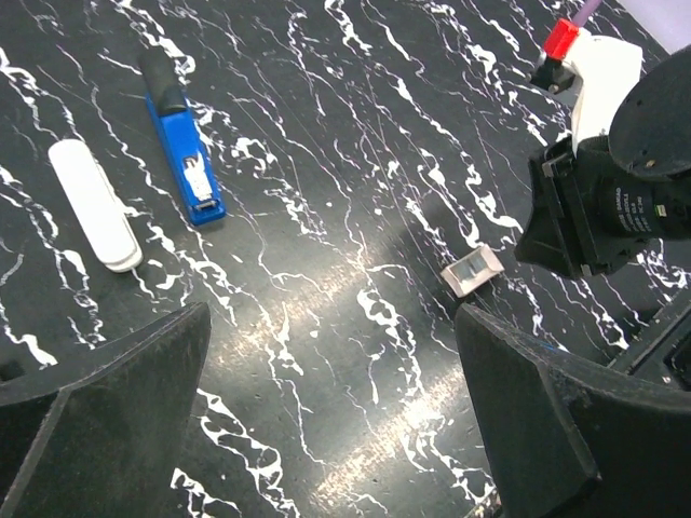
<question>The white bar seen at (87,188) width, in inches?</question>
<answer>~1.2 in.</answer>
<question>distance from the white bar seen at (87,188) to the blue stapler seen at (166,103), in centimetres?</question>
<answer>~9.7 cm.</answer>
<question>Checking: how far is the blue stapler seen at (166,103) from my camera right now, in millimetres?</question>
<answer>~356 mm.</answer>
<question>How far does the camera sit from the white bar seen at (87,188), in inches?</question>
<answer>~12.8 in.</answer>
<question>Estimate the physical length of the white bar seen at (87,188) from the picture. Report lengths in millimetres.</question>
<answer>~112 mm.</answer>
